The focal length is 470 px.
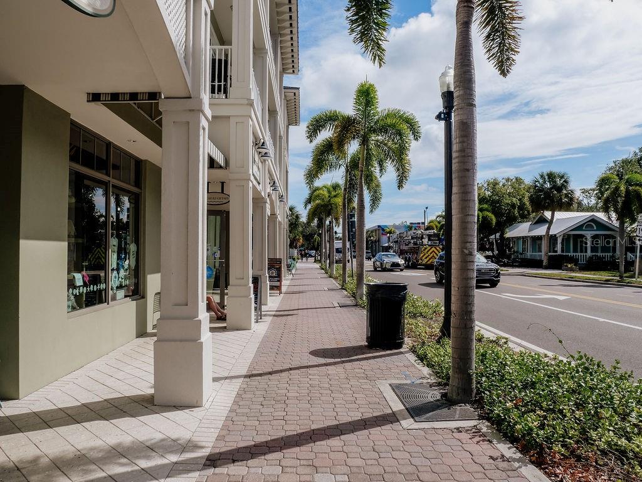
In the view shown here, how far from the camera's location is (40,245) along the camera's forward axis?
5.62 meters

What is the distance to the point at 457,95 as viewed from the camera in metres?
5.53

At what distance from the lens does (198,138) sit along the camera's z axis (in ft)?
17.3

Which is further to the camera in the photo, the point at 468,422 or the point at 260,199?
the point at 260,199

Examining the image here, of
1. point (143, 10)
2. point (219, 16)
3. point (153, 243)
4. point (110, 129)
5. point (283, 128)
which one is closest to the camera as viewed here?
point (143, 10)

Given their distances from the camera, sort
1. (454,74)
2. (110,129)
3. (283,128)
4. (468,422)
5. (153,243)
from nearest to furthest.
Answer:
(468,422) → (454,74) → (110,129) → (153,243) → (283,128)

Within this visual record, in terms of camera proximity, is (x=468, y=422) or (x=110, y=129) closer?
(x=468, y=422)

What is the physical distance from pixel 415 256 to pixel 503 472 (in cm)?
4279

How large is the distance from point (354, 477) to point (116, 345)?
18.6ft

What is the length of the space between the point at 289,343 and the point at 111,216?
150 inches

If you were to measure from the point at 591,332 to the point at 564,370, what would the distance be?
5.44m

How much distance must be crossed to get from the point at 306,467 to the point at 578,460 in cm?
219

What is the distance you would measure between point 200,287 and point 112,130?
345cm

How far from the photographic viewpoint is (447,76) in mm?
8359

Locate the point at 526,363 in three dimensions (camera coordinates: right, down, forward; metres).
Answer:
(2.53, 1.51, 5.79)

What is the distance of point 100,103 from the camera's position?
604 cm

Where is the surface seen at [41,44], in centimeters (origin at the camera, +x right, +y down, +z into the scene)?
(-269, -188, 452)

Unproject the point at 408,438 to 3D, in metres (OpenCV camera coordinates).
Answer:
(0.81, 1.82, 4.33)

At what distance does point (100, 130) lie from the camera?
725cm

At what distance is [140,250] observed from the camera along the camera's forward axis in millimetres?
9180

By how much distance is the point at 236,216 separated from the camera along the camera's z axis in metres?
10.1

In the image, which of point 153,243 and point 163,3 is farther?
point 153,243

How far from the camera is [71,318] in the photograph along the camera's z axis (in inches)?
252
